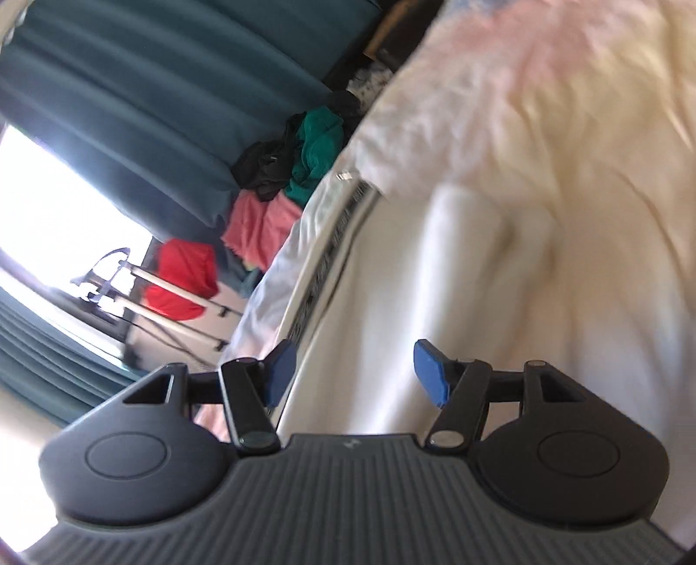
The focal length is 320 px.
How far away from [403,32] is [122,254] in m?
1.194

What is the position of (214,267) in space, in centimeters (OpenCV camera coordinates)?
(-51.2, -1.8, 110.8)

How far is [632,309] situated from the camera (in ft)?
0.391

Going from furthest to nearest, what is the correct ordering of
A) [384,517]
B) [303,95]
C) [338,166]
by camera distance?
[303,95] > [338,166] > [384,517]

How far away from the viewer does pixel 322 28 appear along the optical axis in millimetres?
1131

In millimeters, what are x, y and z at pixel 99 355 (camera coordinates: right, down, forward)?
(-1340, 439, 1265)

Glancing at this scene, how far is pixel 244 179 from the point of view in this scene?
1.211 m

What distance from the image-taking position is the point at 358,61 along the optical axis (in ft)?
3.935

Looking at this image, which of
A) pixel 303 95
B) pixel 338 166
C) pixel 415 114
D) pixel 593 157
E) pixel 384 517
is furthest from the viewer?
pixel 303 95

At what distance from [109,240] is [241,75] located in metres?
1.003

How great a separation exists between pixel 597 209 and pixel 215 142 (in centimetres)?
136.5

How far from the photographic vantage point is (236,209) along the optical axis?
1186 mm

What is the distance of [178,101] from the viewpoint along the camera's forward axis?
1.064m

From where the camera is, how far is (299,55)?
1148 mm

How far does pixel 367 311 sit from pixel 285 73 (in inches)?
49.81

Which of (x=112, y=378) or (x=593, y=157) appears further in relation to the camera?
(x=112, y=378)

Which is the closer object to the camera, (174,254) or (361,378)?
(361,378)

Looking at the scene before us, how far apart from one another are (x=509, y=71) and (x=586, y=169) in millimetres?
158

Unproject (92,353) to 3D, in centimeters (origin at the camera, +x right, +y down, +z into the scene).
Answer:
(-138.0, 42.8, 124.7)

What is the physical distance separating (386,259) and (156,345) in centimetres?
162.2

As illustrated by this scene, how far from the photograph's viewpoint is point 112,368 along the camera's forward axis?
130.8 cm

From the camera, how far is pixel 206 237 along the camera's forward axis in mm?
1244

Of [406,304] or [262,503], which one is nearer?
[262,503]
